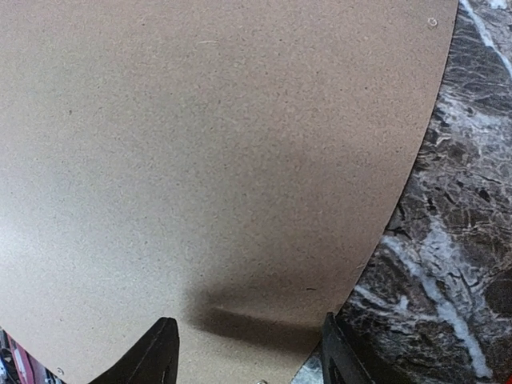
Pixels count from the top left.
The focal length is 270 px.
From the camera, how far is the brown board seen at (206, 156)? Answer in mm. Leave out the unit.
104
Report the horizontal and vertical correction that brings the gripper in line with the brown board. Answer in mm. Leave out the unit. Count right and up as positive.
[-17, 55]
